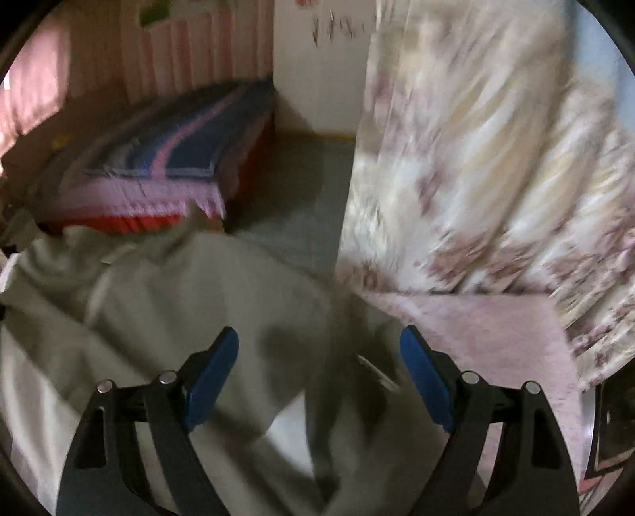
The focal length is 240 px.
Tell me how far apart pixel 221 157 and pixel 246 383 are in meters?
0.946

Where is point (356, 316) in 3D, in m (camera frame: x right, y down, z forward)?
(0.025, 0.036, 0.157)

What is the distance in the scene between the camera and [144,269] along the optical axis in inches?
6.69

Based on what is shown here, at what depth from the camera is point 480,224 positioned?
0.435 ft

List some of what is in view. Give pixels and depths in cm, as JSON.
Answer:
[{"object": "flowered curtain", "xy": [495, 158], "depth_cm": 10.1}]

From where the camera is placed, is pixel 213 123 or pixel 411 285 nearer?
pixel 411 285

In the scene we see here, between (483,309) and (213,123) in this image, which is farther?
(213,123)

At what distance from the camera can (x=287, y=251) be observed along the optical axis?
1193 millimetres

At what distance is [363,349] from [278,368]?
53 mm

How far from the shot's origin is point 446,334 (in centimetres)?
17.4

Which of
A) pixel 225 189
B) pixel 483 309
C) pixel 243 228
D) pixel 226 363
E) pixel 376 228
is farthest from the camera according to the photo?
pixel 243 228

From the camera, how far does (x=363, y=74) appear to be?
1580 millimetres

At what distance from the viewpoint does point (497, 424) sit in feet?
0.392

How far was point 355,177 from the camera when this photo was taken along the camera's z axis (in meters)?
0.226

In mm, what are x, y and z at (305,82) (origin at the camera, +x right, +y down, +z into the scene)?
(-110, -1512, 1670)

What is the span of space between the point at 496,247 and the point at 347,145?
213.6cm

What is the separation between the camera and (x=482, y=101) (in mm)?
88

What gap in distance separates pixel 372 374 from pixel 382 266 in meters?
0.138
